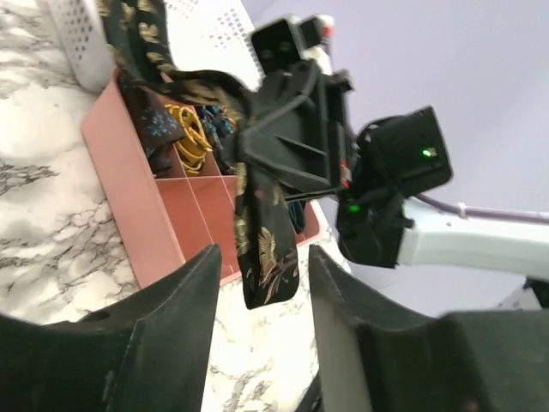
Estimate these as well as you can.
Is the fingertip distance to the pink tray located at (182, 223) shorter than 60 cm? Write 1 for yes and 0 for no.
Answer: 1
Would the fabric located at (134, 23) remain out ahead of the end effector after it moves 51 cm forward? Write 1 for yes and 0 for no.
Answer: 0
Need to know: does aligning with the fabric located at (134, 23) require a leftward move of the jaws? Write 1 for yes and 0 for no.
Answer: 1
